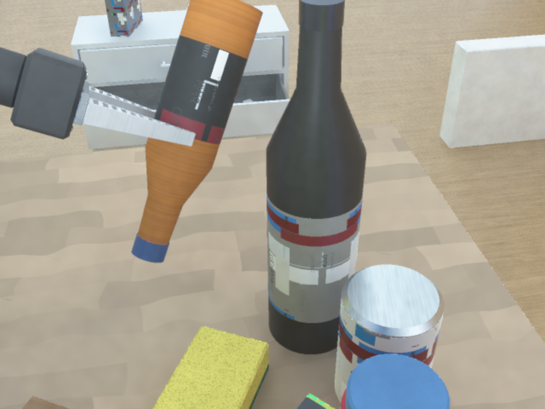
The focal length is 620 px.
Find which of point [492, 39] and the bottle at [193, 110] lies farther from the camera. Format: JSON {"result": "point [492, 39]"}
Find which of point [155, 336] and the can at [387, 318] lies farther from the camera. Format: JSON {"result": "point [155, 336]"}
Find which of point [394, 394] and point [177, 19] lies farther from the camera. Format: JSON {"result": "point [177, 19]"}
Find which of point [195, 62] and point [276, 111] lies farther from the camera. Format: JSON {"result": "point [276, 111]"}
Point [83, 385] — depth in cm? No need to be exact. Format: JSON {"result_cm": 52}
